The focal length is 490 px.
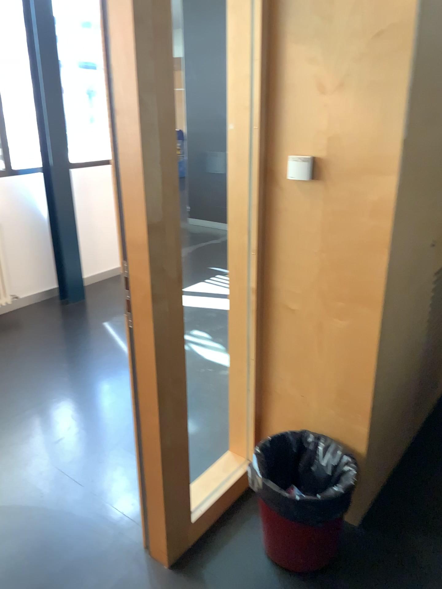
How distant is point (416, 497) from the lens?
2.08 metres

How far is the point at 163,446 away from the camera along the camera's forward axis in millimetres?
1620

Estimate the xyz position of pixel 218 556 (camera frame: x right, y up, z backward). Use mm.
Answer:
(-5, -995, -1815)

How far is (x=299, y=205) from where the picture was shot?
5.61 feet

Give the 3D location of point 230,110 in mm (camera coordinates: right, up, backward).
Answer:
(36, 629, -1736)

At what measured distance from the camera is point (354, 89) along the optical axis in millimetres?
1482

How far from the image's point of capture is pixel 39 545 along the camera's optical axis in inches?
73.7

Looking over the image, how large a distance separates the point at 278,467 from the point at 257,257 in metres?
0.84

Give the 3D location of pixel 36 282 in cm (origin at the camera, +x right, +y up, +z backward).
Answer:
(-156, 4, -418)

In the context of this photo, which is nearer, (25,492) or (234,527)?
(234,527)

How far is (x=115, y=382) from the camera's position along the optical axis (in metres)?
2.96

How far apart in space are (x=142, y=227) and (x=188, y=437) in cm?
118

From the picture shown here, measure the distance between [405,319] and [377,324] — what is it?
0.28 m

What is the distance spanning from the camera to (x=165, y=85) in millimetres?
1286

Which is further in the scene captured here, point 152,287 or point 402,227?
point 402,227

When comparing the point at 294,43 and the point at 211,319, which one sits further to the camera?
the point at 211,319

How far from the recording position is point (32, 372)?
3.08 m

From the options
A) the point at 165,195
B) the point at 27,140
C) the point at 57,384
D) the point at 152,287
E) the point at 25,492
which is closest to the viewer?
the point at 165,195

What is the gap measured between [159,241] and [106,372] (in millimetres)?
1837

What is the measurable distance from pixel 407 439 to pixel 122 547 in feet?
4.62

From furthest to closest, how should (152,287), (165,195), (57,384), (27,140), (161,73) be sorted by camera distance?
(27,140) > (57,384) > (152,287) > (165,195) > (161,73)

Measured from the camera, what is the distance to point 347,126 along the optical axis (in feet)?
5.01

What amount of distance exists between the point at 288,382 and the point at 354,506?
584 mm
